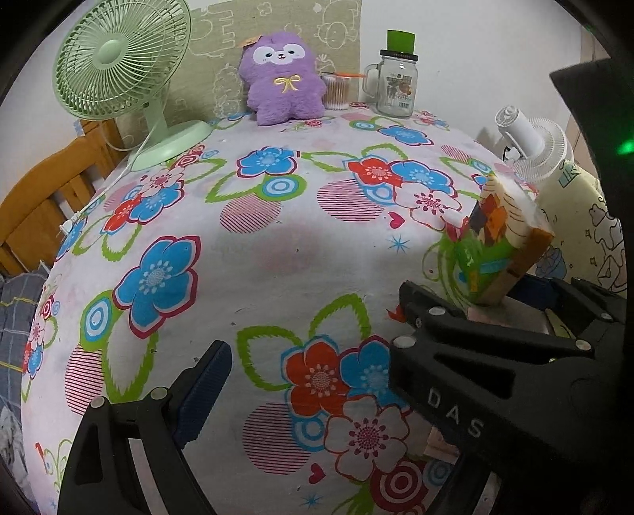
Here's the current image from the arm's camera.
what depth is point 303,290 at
The depth is 14.8cm.
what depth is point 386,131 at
The depth is 32.0cm.
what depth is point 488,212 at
The depth is 11.4cm.
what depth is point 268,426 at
The depth is 10.0cm.
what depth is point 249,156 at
The depth is 26.7cm.
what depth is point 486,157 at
The depth is 29.5cm.
